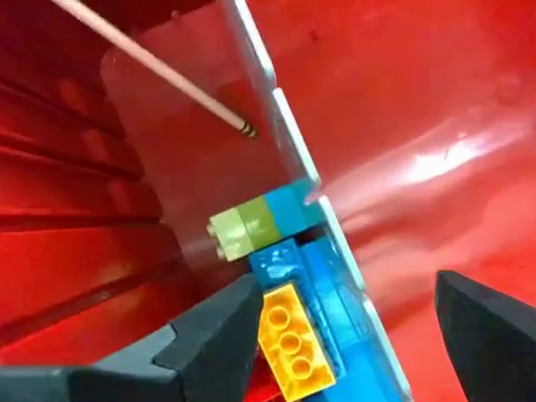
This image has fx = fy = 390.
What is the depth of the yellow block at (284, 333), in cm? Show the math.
True span ≈ 5.8 cm
Endpoints: (266, 294), (312, 393)
Span in the image = √((312 − 266)² + (393 − 294)²) = 109 px
Distance from the camera = focal length × true span / span in the image = 390 × 5.8 / 109 = 20.8 cm
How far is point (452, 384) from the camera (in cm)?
28.9
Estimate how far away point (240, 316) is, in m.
0.083
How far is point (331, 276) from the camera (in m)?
0.236
